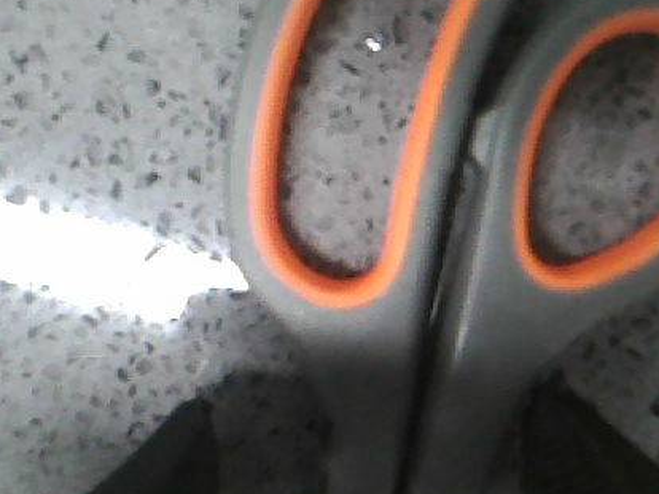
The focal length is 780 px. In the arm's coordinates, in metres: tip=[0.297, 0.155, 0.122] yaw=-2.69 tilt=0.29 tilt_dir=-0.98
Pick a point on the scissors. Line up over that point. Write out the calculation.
Scissors: at (424, 359)
Where the gripper would land: (379, 450)
Offset right in the image ≈ 0.007 m
Offset up in the image ≈ 0.013 m
Image right, in the arm's axes = (cos(yaw), sin(yaw)) = (cos(-2.69), sin(-2.69)) = (-0.900, -0.436)
Image up, in the arm's axes = (-sin(yaw), cos(yaw)) = (0.436, -0.900)
Move = offset right × image right + offset up × image up = 0.007 × (-0.900, -0.436) + 0.013 × (0.436, -0.900) = (-0.001, -0.015) m
Goal = tip + move = (0.297, 0.155) + (-0.001, -0.015) = (0.296, 0.140) m
Length of the move = √((-0.001)² + (-0.015)²) = 0.015 m
Lined up before moving (within 0.02 m)? 0.015 < 0.02, so yes
